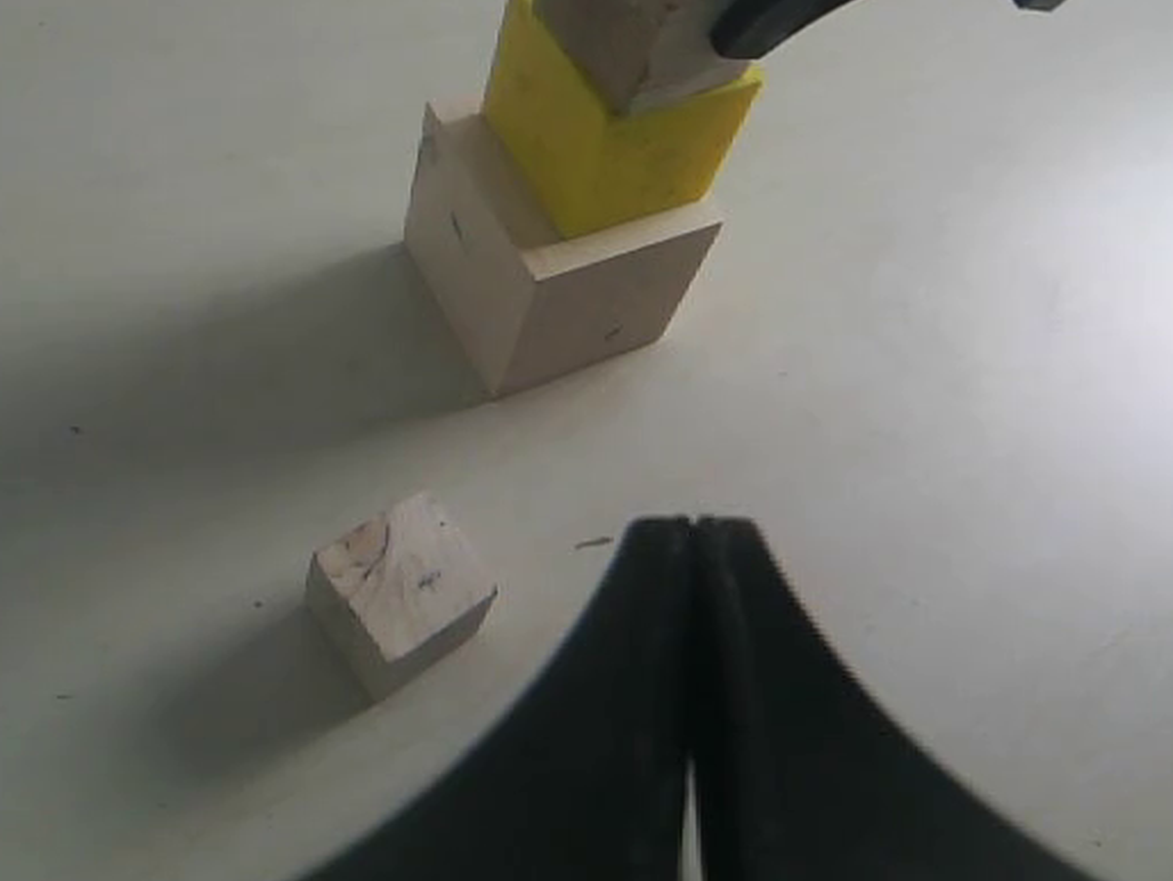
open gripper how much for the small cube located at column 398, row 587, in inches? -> 2.0 inches
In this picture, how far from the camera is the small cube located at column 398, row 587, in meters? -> 0.328 meters
